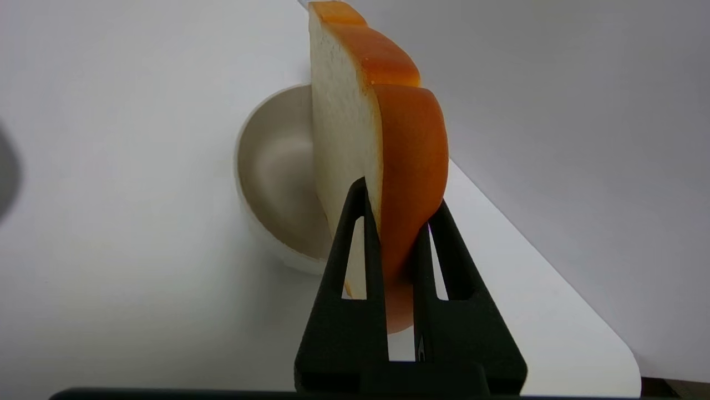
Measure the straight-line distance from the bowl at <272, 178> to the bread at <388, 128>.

16.4 centimeters

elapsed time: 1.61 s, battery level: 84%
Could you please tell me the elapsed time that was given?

The elapsed time is 1.61 s.

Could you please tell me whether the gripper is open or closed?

Closed around an object.

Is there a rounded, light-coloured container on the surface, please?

Yes, there is.

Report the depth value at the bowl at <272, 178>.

24.8 centimeters

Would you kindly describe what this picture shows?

A black gripper holds what looks like a slice of bread with an orange-brown crust, above a white surface with a pale bowl on it.

